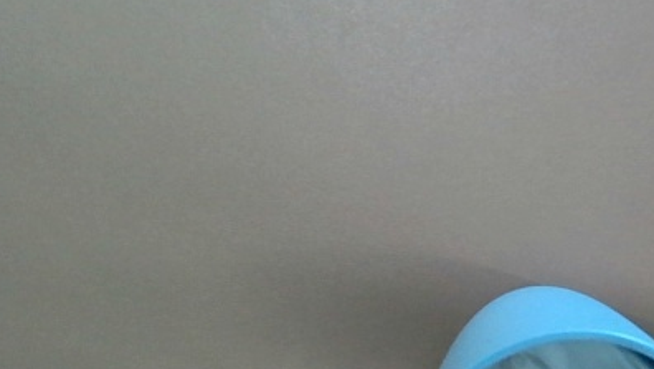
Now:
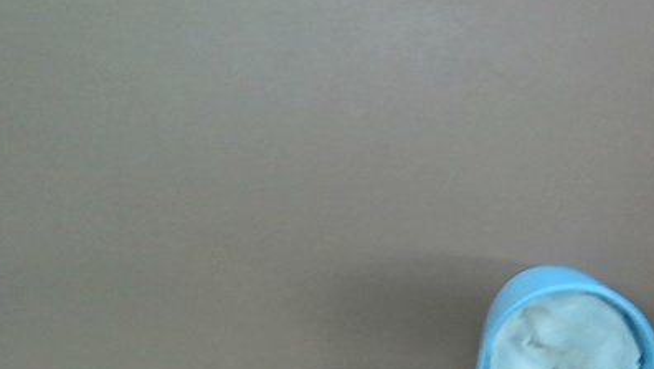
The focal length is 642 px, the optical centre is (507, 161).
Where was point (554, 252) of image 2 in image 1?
[563, 264]
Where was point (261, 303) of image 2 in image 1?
[117, 286]
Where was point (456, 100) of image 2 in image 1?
[444, 17]
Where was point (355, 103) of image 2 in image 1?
[293, 4]
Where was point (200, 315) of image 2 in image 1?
[23, 292]
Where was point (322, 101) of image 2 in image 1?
out of view
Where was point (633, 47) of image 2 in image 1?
out of view
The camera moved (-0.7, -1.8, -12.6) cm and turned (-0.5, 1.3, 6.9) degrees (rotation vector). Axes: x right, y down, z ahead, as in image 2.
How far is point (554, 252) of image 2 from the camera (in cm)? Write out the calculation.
Same point in image 1: (563, 264)
Lens distortion: small
Without the rotation = (563, 264) rotated by (0.5, -1.3, -6.9) degrees = (560, 252)
Shift in x = 560 − 554 = 6 px, too small to triangulate
Depth ≈ 37.4 cm
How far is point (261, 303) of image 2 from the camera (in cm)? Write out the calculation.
Same point in image 1: (117, 286)
Lens distortion: small
Without the rotation = (117, 286) rotated by (0.5, -1.3, -6.9) degrees = (115, 329)
Shift in x = 115 − 261 = -146 px
Pixels from centre = 115 − 507 = -392 px
Depth = (focal length × move right − pixels from centre × move ahead) / shift = (642 × (-0.7) − (-392) × (-12.6)) / (-146) = (-449.4 − 4939.2) / (-146) = -5388.6 / (-146) = 36.9 cm
